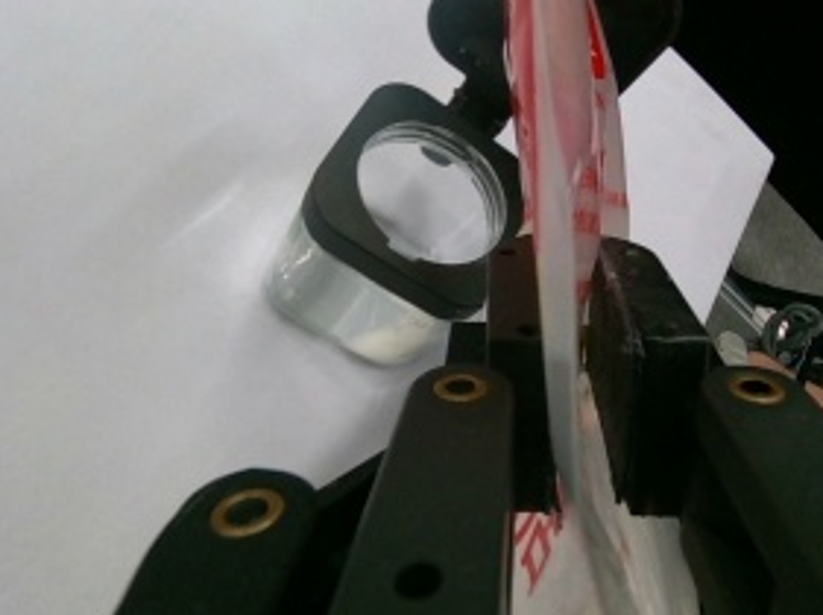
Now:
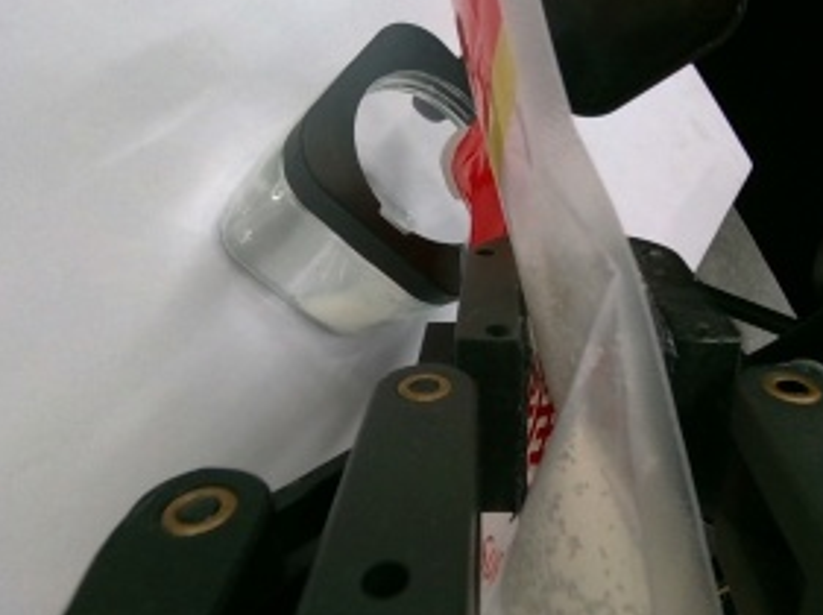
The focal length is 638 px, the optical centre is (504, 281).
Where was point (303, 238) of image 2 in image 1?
[339, 286]
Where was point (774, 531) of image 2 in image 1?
on the gripper
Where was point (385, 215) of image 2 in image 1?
[395, 248]
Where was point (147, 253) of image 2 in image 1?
[207, 316]
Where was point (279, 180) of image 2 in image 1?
[302, 233]
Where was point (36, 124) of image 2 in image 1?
[107, 222]
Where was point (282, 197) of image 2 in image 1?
[312, 252]
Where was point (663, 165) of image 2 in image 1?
[679, 171]
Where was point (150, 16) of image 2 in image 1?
[189, 118]
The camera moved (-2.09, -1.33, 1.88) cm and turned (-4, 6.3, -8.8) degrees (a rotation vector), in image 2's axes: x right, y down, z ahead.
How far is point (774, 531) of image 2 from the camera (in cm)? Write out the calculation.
Same point in image 1: it moves with the camera, so can't triangulate
Estimated depth: about 6.9 cm
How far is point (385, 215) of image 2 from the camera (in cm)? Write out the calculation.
Same point in image 1: (395, 248)
Lens distortion: small
With the camera's turn undone = (395, 248) rotated by (4, -6.3, 8.8) degrees = (330, 179)
Shift in x = 330 - 385 = -55 px
Pixels from centre = 330 - 504 = -174 px
Depth = (focal length * move right - pixels from centre * move ahead) / shift = (638 * (-2.09) - (-174) * 1.88) / (-55) = (-1333.42 - (-327.12)) / (-55) = -1006.3 / (-55) = 18.3 cm
